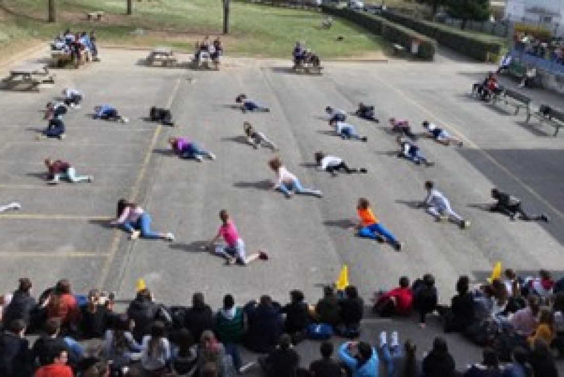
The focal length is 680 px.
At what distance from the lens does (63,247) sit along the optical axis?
14.4m

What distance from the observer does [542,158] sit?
2403 centimetres

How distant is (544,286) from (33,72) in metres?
23.7

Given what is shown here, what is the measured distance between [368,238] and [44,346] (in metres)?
8.49

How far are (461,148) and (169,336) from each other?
16637mm

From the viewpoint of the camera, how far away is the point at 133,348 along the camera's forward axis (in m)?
10.2

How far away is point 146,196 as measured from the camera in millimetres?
17656

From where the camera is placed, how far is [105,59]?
37.8 m

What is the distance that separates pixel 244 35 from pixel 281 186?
107 feet

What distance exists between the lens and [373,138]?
2498cm

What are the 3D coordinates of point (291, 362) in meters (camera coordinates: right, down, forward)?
(0.14, 2.50, 9.73)

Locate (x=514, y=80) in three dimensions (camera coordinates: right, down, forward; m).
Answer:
(14.01, -6.52, 41.06)

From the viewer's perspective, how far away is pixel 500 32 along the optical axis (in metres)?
71.2

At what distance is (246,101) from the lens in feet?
90.5

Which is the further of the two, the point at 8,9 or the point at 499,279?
the point at 8,9

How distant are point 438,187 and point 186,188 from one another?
7352 millimetres

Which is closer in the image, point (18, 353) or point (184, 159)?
point (18, 353)

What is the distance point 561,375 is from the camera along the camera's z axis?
1098 centimetres

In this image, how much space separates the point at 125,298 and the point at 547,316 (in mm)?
7328

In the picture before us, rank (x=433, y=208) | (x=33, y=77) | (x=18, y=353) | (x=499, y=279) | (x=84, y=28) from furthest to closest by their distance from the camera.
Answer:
1. (x=84, y=28)
2. (x=33, y=77)
3. (x=433, y=208)
4. (x=499, y=279)
5. (x=18, y=353)

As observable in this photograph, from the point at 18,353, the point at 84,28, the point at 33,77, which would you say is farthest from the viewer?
the point at 84,28

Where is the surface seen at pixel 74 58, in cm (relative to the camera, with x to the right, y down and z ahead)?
(-1051, -660, 3438)

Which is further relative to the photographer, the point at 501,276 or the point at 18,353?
the point at 501,276
